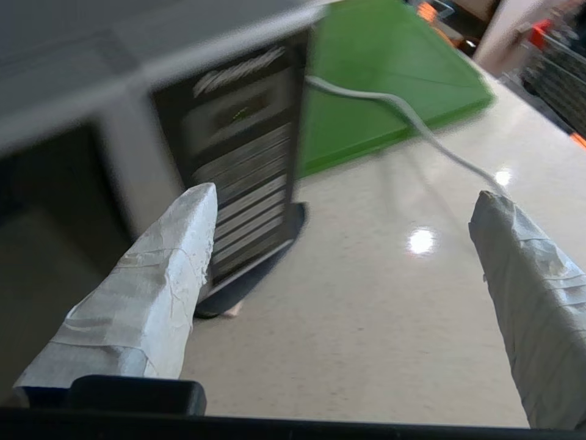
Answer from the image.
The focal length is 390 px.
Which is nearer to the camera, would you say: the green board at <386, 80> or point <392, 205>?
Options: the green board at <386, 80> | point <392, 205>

point <392, 205>

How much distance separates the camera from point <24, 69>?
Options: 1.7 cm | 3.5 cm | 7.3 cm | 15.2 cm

15.2 cm

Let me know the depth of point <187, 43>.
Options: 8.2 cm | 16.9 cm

16.9 cm

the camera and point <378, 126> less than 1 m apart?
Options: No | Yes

Yes

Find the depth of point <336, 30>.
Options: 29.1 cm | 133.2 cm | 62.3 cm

62.3 cm

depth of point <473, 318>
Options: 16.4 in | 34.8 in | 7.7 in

16.4 in

